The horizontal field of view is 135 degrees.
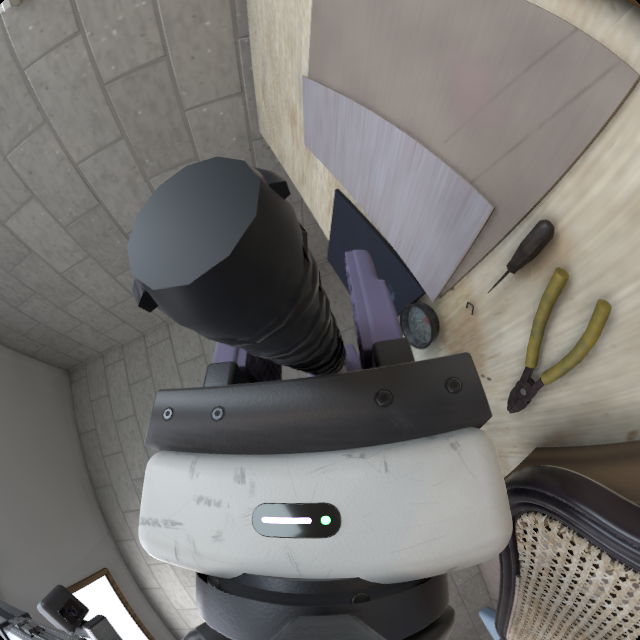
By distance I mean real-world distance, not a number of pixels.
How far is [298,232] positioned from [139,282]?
0.067ft

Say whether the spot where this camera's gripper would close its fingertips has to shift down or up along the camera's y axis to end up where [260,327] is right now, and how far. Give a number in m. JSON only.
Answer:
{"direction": "down", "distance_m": 0.016}

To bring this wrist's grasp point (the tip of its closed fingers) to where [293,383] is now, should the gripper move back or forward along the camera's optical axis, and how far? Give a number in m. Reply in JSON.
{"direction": "back", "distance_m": 0.062}

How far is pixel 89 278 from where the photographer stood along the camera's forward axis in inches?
41.69

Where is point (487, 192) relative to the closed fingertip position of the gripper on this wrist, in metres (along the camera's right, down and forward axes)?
(0.149, -0.096, 0.055)

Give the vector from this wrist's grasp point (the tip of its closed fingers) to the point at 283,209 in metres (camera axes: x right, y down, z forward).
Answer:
(0.000, 0.002, -0.102)

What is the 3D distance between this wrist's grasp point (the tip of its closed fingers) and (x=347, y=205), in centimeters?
37.5

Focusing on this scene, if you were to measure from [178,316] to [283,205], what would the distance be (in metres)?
0.017

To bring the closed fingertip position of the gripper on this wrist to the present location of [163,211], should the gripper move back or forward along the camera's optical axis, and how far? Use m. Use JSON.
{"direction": "back", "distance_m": 0.104}

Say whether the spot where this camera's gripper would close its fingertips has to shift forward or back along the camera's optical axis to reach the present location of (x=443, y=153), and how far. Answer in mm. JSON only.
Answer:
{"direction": "forward", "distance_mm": 79}

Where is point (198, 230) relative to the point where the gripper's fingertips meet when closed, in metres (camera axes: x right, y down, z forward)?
(-0.008, 0.006, -0.106)

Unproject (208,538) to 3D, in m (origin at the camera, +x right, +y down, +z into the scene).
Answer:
(-0.025, 0.049, 0.043)

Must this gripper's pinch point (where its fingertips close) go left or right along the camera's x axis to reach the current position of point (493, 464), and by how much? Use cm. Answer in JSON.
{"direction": "right", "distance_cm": 4.2}

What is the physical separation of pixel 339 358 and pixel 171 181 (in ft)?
0.298

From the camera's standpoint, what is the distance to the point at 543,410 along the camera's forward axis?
199 mm

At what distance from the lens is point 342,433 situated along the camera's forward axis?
2.27 inches

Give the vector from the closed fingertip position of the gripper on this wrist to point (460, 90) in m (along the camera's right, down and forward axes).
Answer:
(0.123, -0.179, 0.018)

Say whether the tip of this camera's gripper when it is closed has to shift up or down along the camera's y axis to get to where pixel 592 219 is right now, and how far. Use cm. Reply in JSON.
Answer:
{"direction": "up", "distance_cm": 5.2}

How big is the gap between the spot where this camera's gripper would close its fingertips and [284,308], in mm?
96

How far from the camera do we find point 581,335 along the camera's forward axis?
0.143 m
